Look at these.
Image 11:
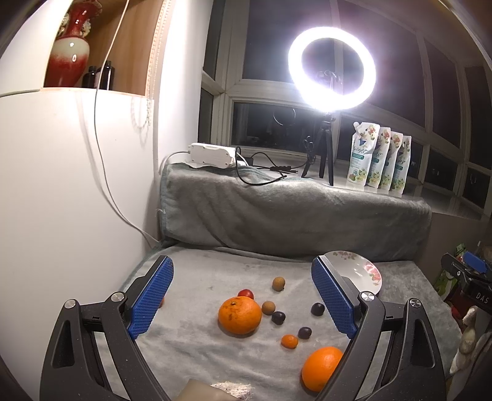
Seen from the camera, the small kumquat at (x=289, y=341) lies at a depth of 24 cm.
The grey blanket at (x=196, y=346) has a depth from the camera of 24 cm.
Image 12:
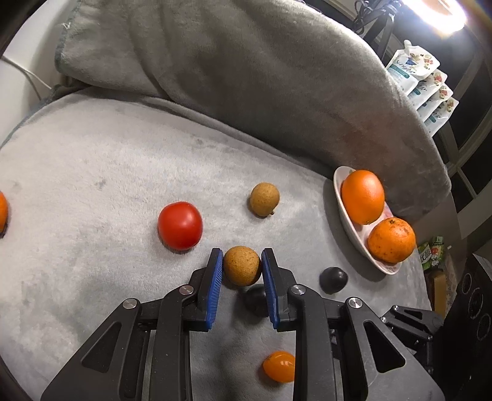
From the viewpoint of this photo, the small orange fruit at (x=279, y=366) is 9 cm away.
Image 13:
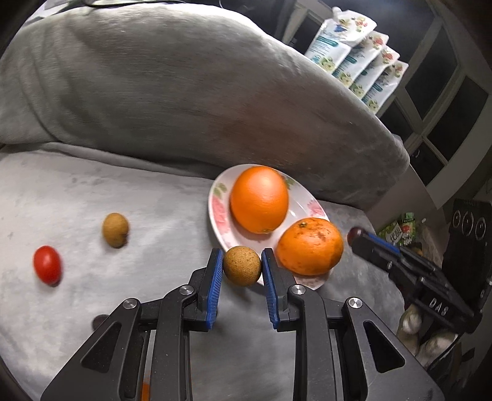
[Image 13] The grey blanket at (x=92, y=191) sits 16 cm from the camera.
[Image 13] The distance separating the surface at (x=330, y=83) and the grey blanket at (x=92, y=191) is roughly 30 cm.
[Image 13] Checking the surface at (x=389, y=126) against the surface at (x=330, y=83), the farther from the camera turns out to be the surface at (x=389, y=126).
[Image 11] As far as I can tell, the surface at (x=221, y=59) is 91 cm from the camera.
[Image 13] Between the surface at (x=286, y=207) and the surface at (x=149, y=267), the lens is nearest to the surface at (x=149, y=267).
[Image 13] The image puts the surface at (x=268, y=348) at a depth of 14 cm.
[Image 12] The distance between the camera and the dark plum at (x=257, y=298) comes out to 12 cm.
